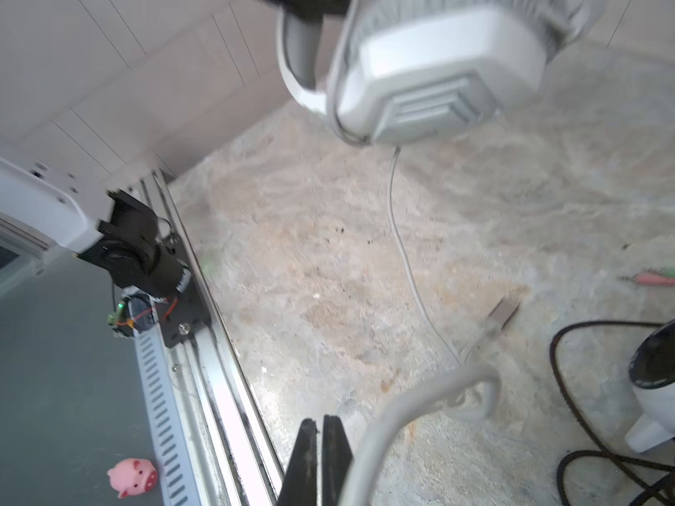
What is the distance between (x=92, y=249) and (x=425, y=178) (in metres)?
0.442

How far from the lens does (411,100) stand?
0.167m

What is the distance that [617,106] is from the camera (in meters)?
0.432

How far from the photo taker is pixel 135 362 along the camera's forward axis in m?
0.386

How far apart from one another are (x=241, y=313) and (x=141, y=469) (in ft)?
0.639

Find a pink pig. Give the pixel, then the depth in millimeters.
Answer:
[132, 476], 283 millimeters

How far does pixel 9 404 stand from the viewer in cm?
39.7

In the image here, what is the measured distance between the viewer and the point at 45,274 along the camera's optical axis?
1.743ft

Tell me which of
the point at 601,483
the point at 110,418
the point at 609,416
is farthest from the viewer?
the point at 110,418

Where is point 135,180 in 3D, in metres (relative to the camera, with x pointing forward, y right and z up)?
(0.611, -0.447, 0.149)

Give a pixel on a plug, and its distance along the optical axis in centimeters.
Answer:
(502, 312), 32.2 centimeters

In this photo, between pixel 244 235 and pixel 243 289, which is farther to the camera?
pixel 244 235

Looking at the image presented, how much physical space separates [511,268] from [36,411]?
0.682m

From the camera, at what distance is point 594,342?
0.290m

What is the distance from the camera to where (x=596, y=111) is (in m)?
0.435

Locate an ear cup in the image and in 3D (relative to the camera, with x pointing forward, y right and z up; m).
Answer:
(426, 69), at (0.154, 0.044, 0.086)

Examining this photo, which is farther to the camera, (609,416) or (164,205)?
(164,205)

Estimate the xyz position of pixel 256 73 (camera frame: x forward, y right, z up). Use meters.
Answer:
(0.628, -0.178, 0.361)

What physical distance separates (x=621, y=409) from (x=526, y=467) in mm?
98

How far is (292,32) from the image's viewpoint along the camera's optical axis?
0.226m
